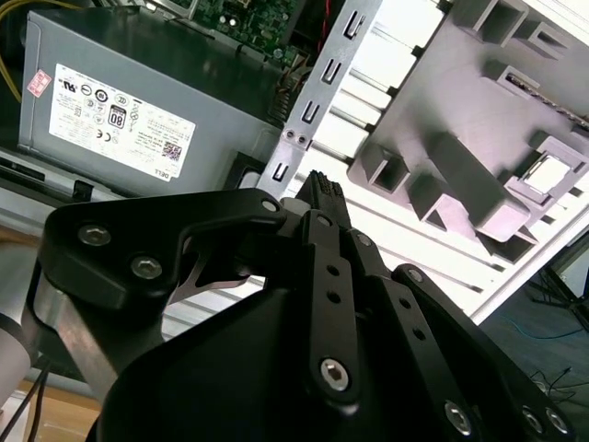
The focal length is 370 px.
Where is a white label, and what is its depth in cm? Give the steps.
Position in the image: (97, 117)
Edge pixels: (52, 98), (185, 154)
Size in the image = sqrt((185 - 52)^2 + (154 - 98)^2) = 144 px
Actual size ≈ 7.8 cm
Distance = focal length * actual size / size in the image = 370 * 7.8 / 144 = 20.0 cm
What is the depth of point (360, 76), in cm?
33.8
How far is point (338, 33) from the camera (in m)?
0.165
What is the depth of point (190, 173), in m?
0.222
